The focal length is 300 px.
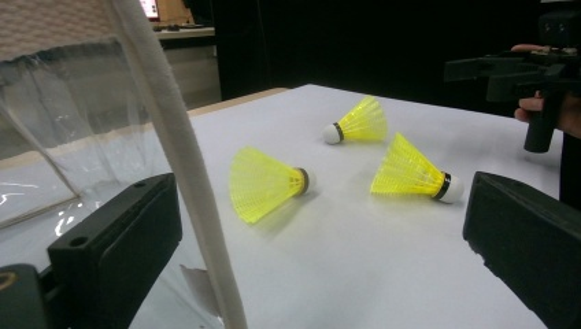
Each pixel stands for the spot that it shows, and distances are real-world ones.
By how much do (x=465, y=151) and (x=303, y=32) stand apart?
2.964 ft

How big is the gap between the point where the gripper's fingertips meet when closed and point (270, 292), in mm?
115

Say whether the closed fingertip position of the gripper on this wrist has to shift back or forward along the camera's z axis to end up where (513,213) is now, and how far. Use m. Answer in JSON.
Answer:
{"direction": "back", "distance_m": 0.042}

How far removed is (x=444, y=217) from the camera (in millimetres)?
269

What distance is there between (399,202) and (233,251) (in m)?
0.164

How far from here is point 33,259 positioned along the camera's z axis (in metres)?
0.218

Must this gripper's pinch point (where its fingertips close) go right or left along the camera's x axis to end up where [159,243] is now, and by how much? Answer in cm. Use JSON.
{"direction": "left", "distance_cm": 4.4}

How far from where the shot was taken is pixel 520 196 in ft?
0.235

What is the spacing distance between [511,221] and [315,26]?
1.128 meters

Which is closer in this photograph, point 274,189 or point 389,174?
point 274,189

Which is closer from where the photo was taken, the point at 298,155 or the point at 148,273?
the point at 148,273

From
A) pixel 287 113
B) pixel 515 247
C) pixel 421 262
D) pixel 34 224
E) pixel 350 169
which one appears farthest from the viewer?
pixel 287 113

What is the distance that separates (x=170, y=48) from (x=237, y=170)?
1.241m

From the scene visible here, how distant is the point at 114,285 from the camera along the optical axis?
60mm

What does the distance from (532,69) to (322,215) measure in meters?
0.268

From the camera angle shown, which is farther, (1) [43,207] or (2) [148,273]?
(1) [43,207]

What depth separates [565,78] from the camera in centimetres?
26.5

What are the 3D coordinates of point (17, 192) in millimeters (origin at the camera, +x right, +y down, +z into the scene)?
(-280, 29, 301)

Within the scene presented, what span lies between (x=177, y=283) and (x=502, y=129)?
497 millimetres

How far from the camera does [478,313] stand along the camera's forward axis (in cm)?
18.2

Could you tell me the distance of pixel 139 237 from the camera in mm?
69

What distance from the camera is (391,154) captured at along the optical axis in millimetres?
290

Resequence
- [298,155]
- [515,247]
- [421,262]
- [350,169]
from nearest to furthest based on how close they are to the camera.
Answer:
[515,247] < [421,262] < [350,169] < [298,155]

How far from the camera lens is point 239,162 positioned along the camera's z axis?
0.264 meters

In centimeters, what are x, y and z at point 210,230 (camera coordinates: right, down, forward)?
(-3.3, 2.7, 12.0)

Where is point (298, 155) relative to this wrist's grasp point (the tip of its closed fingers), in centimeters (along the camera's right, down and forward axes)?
(-0.1, -1.9, 27.1)

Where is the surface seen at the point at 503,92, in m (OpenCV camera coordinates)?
(0.196, -0.066, 0.272)
